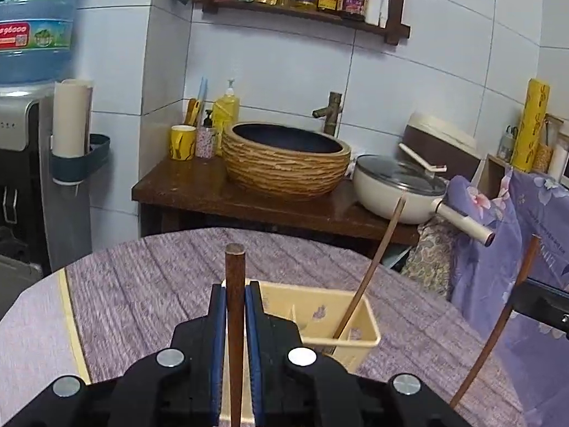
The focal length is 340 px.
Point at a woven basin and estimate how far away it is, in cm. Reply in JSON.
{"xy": [286, 158], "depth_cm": 81.3}
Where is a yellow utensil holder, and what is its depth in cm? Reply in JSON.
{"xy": [366, 334], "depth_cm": 27.4}
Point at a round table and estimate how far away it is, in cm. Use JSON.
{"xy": [146, 288], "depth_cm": 50.5}
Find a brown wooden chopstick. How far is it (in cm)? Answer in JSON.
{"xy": [234, 263], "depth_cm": 11.3}
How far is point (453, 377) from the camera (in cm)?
37.7
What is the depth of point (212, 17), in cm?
107.7
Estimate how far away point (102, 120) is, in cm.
86.3
